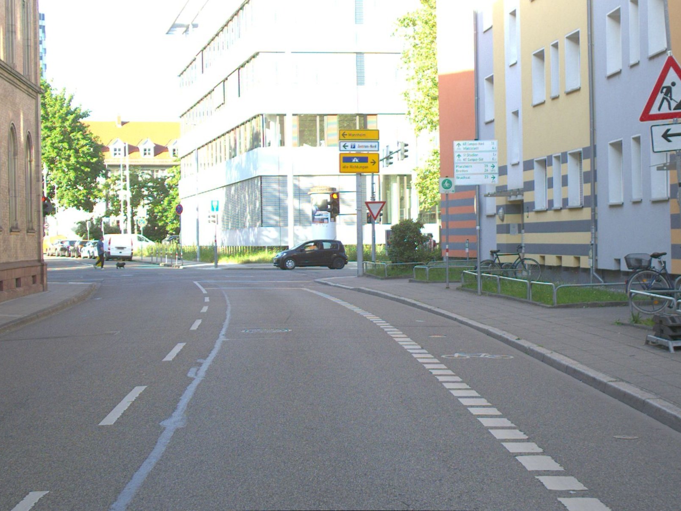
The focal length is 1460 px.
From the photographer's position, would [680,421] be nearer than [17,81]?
Yes

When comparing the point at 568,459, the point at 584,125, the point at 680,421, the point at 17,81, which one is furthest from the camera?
the point at 17,81

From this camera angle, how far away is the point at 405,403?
510 inches

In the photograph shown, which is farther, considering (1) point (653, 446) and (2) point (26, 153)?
(2) point (26, 153)

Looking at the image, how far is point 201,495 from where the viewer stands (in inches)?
330

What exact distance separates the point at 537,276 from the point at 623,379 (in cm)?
1979

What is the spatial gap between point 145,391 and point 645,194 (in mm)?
18073

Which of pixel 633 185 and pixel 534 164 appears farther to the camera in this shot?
pixel 534 164

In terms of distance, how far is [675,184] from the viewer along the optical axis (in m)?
28.4

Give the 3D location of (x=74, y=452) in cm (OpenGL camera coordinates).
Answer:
(-185, -136, -1011)

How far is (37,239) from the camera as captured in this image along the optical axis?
40.3 meters

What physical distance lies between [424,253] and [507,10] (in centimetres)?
1098

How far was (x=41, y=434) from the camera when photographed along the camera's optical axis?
11224 millimetres

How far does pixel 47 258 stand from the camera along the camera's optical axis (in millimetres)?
42129

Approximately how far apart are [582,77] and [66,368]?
2104 centimetres

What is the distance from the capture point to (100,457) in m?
9.89

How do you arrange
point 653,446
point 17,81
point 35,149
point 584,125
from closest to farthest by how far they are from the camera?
point 653,446
point 584,125
point 17,81
point 35,149

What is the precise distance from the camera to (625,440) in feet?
35.7

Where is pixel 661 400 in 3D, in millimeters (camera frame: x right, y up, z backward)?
(2769, -1240, -12586)

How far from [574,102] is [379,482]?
27986mm

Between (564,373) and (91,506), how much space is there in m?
8.69

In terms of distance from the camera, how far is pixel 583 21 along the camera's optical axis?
34.8m

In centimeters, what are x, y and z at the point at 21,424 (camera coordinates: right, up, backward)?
(-258, -136, -1182)
